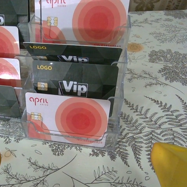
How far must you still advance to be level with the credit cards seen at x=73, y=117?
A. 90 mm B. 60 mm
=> B
